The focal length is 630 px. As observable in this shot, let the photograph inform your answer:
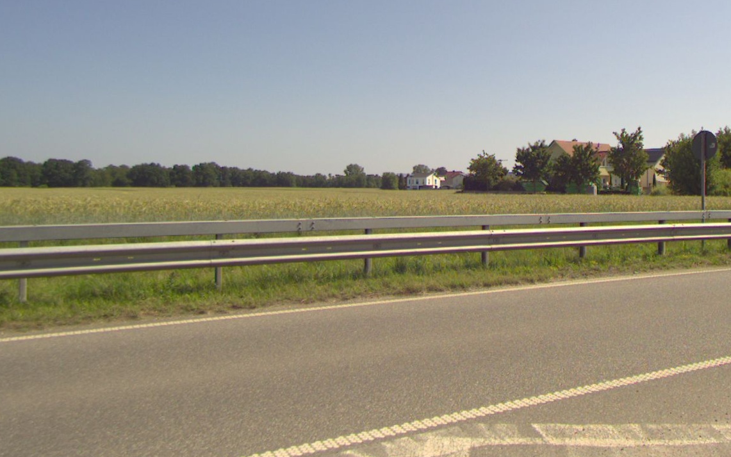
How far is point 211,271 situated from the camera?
948cm

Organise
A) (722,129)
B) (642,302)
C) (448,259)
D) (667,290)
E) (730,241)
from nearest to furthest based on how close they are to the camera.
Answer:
(642,302), (667,290), (448,259), (730,241), (722,129)

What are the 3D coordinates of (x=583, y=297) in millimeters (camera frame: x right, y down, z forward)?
(2602, 793, 7381)

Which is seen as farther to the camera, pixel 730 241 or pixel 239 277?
pixel 730 241

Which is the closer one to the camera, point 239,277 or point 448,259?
point 239,277

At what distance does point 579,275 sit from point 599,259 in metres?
0.99

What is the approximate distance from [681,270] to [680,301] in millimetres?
2612

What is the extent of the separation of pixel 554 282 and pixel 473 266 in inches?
52.3

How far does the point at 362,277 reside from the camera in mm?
8262

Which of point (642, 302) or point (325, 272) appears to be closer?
point (642, 302)

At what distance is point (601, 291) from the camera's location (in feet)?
24.9

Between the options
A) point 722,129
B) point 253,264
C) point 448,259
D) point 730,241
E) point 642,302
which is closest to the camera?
point 642,302

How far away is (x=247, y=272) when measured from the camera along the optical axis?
8.79m

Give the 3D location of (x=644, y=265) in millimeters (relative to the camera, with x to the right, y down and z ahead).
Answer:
(4489, 593, 9778)

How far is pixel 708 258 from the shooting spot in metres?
10.5

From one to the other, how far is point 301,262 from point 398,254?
144 cm

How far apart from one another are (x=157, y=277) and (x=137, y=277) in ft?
0.88

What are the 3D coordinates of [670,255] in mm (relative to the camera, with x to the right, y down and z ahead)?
(5287, 470, 10494)

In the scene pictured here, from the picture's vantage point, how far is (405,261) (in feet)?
30.5

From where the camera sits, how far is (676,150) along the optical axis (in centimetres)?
6439

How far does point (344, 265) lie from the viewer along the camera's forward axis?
9.03 metres

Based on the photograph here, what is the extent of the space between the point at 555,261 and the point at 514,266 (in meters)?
0.94

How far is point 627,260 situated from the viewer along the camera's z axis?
391 inches
